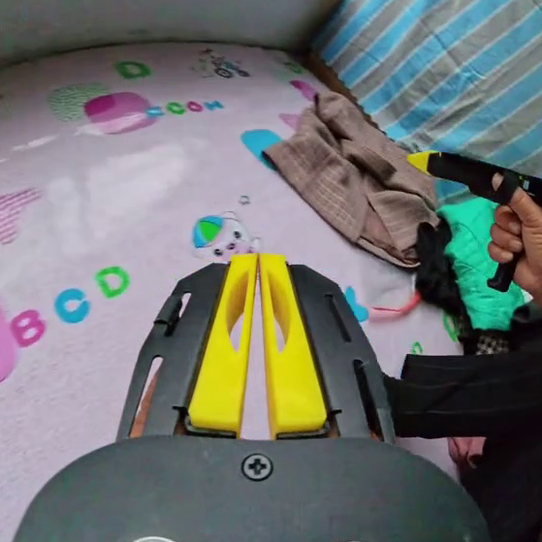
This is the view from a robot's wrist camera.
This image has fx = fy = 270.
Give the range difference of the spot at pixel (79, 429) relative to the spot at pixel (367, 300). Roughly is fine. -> -28 cm
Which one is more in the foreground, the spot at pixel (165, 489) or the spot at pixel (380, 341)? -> the spot at pixel (165, 489)
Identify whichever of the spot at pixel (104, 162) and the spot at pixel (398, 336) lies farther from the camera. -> the spot at pixel (398, 336)
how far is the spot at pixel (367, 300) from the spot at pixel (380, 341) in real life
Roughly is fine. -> 8 cm
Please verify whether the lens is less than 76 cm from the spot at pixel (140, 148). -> yes
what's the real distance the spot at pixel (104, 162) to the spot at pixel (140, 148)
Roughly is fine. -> 7 cm
